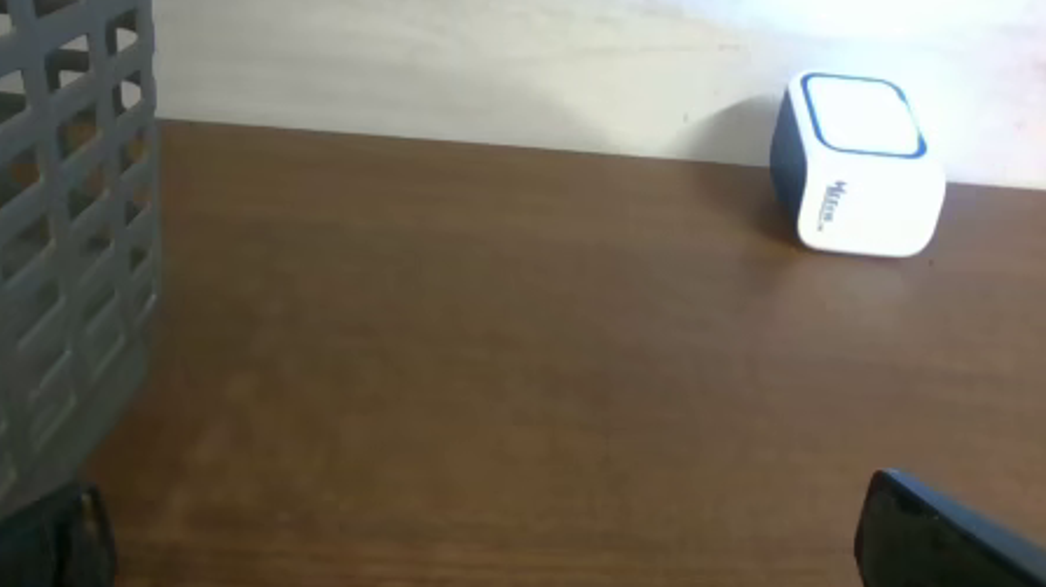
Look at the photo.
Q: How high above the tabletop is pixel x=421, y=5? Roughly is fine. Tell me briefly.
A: It's 0.11 metres up.
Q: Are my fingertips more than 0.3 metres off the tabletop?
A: No
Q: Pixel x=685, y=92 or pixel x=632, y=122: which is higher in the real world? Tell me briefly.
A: Pixel x=685, y=92 is higher.
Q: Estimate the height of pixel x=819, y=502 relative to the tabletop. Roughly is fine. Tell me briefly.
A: It's 0.00 metres up.
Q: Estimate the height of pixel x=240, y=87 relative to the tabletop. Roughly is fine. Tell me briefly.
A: Its height is 0.03 metres.
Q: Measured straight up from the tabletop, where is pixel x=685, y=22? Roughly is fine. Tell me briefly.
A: Its height is 0.11 metres.
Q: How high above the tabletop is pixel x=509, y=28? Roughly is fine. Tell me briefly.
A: Its height is 0.09 metres.
